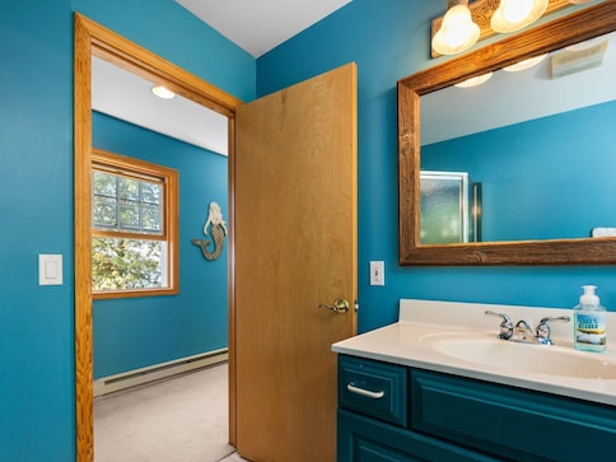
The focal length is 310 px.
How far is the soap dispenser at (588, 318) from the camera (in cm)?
93.2
